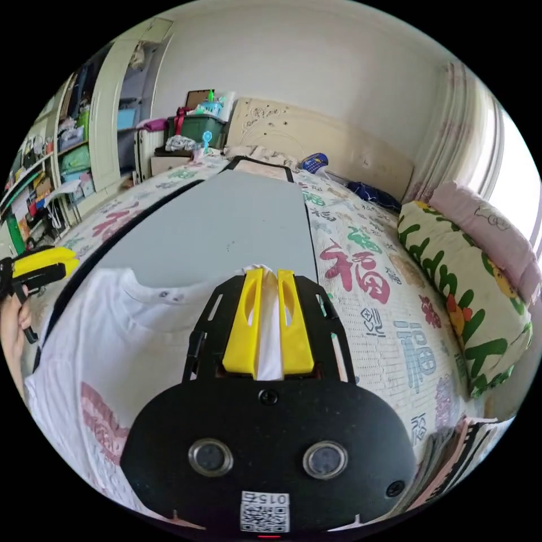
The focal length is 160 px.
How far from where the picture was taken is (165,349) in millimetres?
250

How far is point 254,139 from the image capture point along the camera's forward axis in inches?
76.06

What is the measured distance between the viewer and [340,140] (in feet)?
5.908

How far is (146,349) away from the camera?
0.237 m

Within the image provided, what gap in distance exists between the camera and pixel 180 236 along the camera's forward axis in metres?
0.490

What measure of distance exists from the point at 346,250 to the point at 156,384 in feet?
2.572

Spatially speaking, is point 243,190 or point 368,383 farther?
point 243,190

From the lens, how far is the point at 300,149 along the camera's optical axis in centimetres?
198.4

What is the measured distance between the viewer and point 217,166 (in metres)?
1.310

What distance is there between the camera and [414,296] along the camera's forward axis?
592 millimetres

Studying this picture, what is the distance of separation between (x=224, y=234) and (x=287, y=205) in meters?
0.477

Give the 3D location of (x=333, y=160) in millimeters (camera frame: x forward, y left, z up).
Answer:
(2011, -973, 1805)

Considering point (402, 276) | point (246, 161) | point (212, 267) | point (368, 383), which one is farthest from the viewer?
point (246, 161)

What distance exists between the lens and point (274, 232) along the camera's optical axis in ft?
2.035

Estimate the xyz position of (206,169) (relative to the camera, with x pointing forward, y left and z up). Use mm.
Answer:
(1202, 591, 970)

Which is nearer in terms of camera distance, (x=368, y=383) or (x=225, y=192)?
(x=368, y=383)

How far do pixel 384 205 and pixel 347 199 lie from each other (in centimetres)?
96.5

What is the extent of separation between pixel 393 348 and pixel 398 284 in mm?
386

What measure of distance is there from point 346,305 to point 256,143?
2.653 m

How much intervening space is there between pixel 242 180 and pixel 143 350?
1174mm

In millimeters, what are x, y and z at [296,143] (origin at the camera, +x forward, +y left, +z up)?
(1936, -371, 2006)

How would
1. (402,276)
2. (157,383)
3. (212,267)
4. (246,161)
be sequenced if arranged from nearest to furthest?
(157,383) → (212,267) → (402,276) → (246,161)
